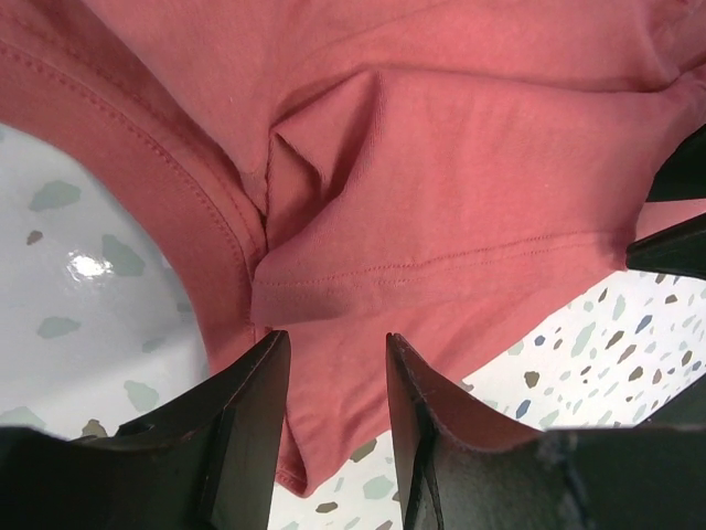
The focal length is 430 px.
In this image, the depth of the spot at pixel (148, 187) is roughly 0.129m.
The distance from the spot at pixel (255, 78) to the spot at pixel (650, 215) is 0.229m.
The estimated depth of the spot at pixel (552, 256) from the camera is 0.204m.
Comparing how far the spot at pixel (622, 383) and the spot at pixel (255, 78) are from the camera, the nearer is the spot at pixel (255, 78).
Between the spot at pixel (633, 416) and the spot at pixel (191, 384), the one closer to the camera is the spot at pixel (191, 384).
From the lens, the spot at pixel (650, 215) is about 0.237m away.
A string stretched from the spot at pixel (552, 256) to the spot at pixel (633, 416) would measure 0.283m.
